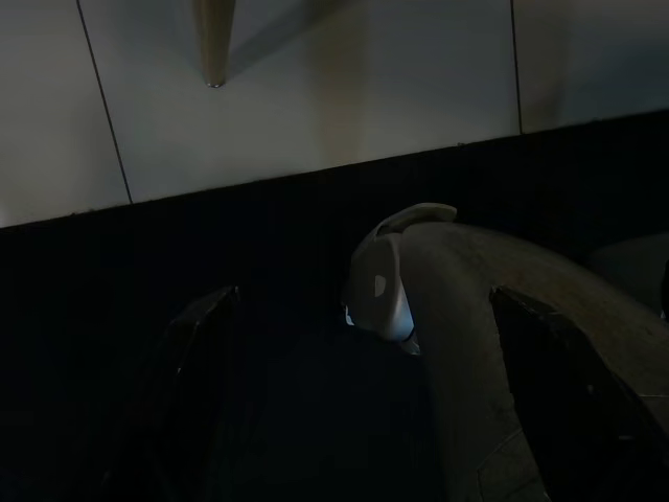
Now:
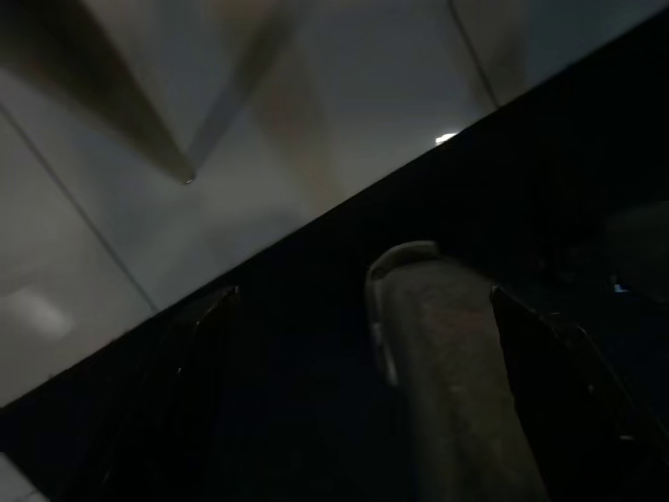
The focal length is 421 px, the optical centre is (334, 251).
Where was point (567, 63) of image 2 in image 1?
[586, 118]
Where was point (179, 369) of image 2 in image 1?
on the gripper
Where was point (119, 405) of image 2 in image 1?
on the gripper
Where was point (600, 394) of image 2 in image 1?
on the gripper
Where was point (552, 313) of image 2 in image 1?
on the gripper
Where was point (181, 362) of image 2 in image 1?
on the gripper
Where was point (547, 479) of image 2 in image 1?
on the gripper
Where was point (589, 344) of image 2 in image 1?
on the gripper
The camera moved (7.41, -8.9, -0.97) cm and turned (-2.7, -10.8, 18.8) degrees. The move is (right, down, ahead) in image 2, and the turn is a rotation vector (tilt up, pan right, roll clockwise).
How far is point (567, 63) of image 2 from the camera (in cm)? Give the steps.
In image 1: (586, 118)
Lens distortion: small
Without the rotation = (586, 118) rotated by (2.7, 10.8, -18.8) degrees = (642, -25)
Disparity in y = -25 - 63 = -88 px
Pixels from centre = -25 - 251 = -276 px
Depth = (focal length * move down - pixels from centre * move ahead) / disparity = (421 * (-8.9) - (-276) * (-0.97)) / (-88) = (-3746.9 - 267.72) / (-88) = -4014.62 / (-88) = 45.6 cm
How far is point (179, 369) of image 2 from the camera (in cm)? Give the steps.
In image 1: it moves with the camera, so can't triangulate
Depth by eye ~ 7.3 cm
